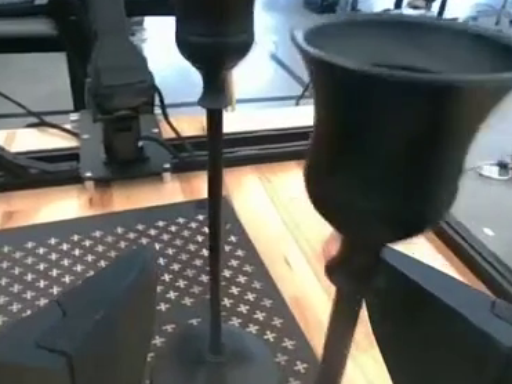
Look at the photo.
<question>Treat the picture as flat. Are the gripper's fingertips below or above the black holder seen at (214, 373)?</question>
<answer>above</answer>
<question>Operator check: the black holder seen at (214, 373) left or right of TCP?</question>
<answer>left</answer>
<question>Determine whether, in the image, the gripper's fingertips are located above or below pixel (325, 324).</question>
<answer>above</answer>
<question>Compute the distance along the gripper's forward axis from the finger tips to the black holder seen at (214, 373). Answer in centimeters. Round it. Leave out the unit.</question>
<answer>9</answer>
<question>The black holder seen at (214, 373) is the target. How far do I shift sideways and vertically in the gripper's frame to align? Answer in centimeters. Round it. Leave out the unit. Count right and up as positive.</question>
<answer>[-1, -12]</answer>
